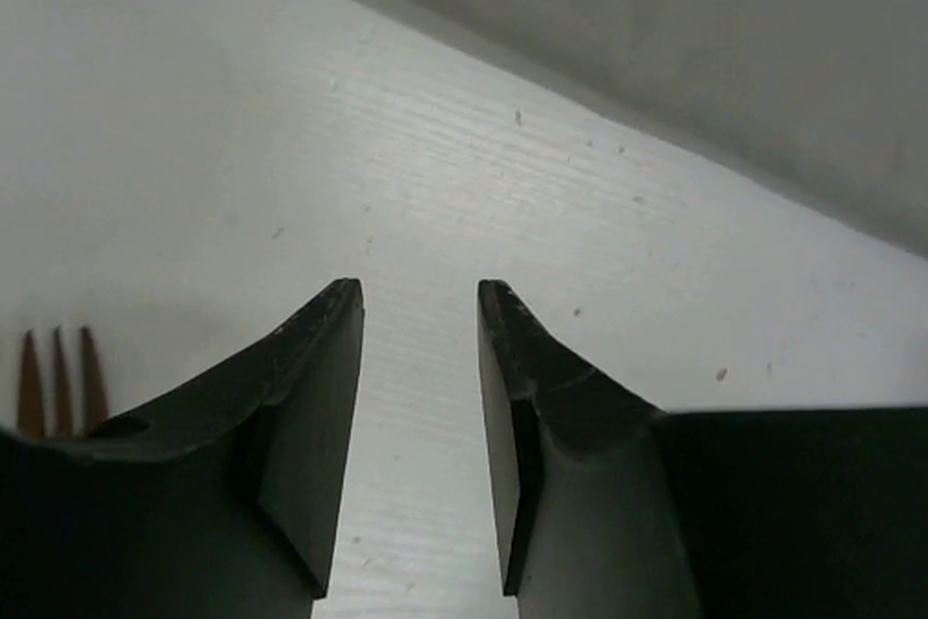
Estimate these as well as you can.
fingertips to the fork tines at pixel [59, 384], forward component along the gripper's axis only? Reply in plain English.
It's 0.8 centimeters.
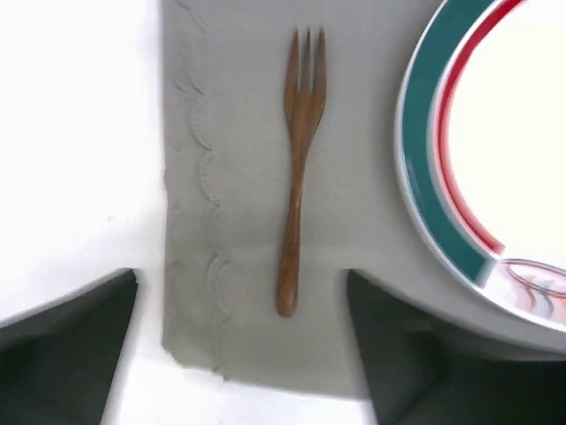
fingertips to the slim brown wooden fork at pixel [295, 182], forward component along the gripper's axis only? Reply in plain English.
It's 9.1 centimeters.
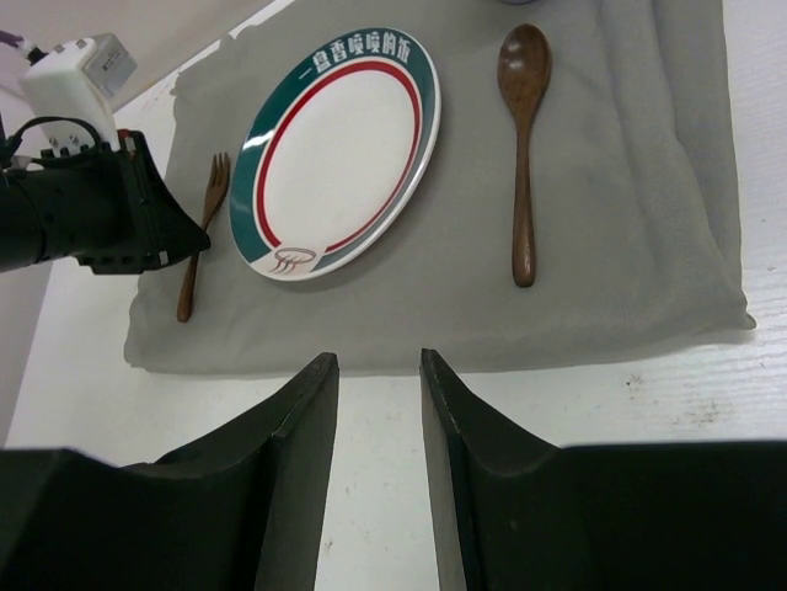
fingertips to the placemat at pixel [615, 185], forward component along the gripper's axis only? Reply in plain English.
It's 10.8 centimeters.
